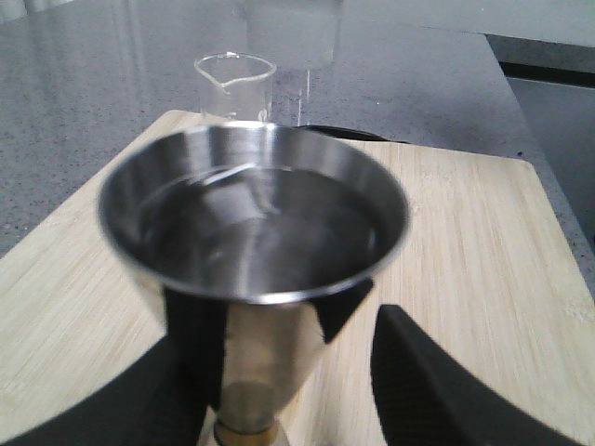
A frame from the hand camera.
(1) Depth reading at the jigger located at (253, 224)? Use cm.
Solution: 10.6 centimetres
(2) please estimate depth for pixel (465, 146)
Use cm.
Solution: 39.3 centimetres
(3) Depth check: which is nearer the camera, pixel (461, 101) or pixel (384, 361)?
Solution: Pixel (384, 361)
(4) Tell me how far into the scene pixel (293, 312) sits, measured from the camera. Use cm.
Solution: 6.2 centimetres
(5) Is pixel (207, 188) nearer to the point the photo was taken from than pixel (113, 300)? Yes or no?
Solution: Yes
(6) How far is pixel (252, 138) from where the picture was taken? Use cm.
Solution: 10.2 centimetres
